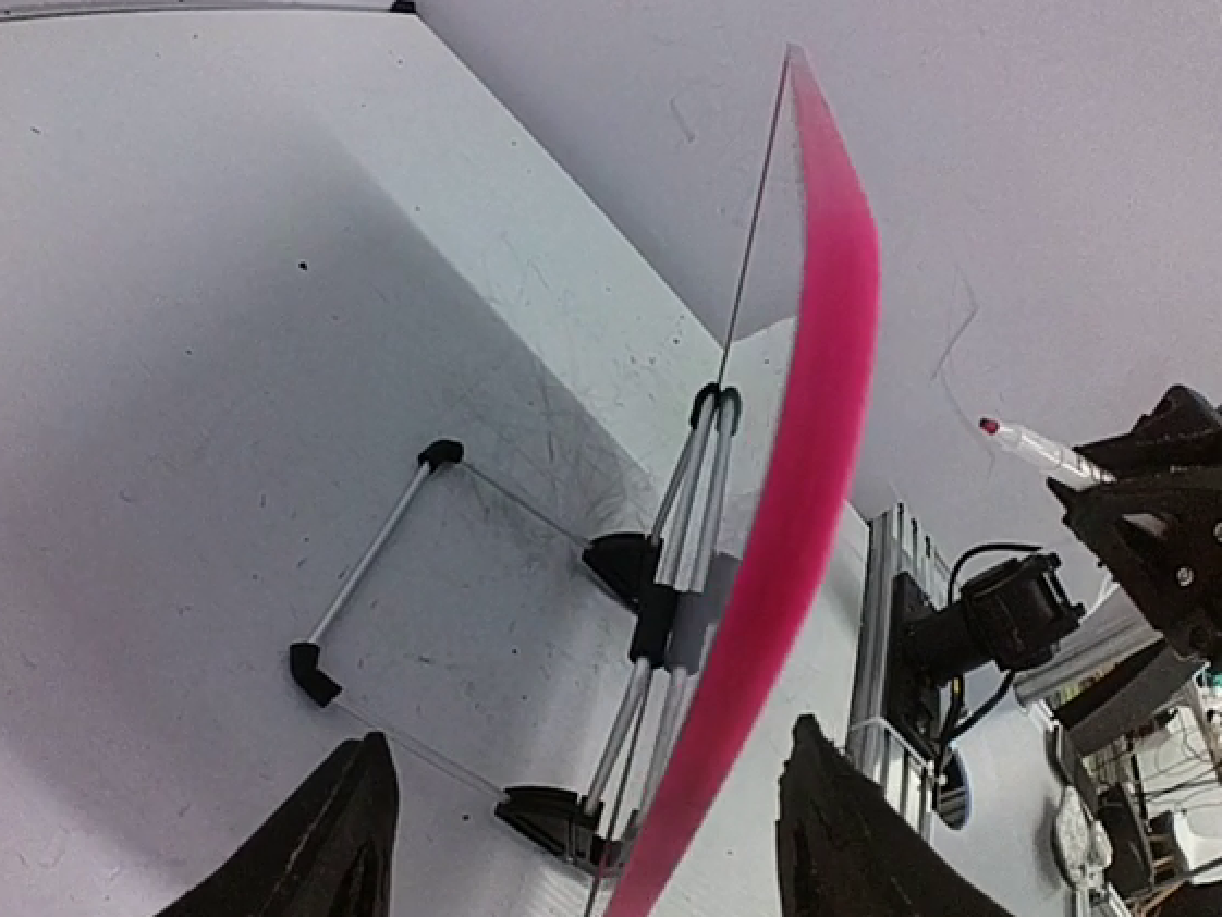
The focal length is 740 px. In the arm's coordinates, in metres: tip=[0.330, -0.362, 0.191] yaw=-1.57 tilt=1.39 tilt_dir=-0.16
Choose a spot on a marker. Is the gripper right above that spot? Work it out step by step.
Marker: pixel (1059, 462)
Where the gripper would land: (224, 888)
Gap right in the picture ≈ 0.121 m
Gap up in the picture ≈ 0.090 m
Picture right, in the arm's axes = (cos(yaw), sin(yaw)) = (cos(-1.57), sin(-1.57)) = (0.001, -1.000)
Picture up, in the arm's axes = (-sin(yaw), cos(yaw)) = (1.000, 0.001)
Move = gap right × picture right + gap up × picture up = 0.121 × (0.001, -1.000) + 0.090 × (1.000, 0.001) = (0.090, -0.121) m
Goal = tip + move = (0.330, -0.362) + (0.090, -0.121) = (0.420, -0.483) m
Distance to move = √(0.090² + (-0.121)²) = 0.151 m
Lined up (within 0.02 m)? 0.151 ≥ 0.02, so no
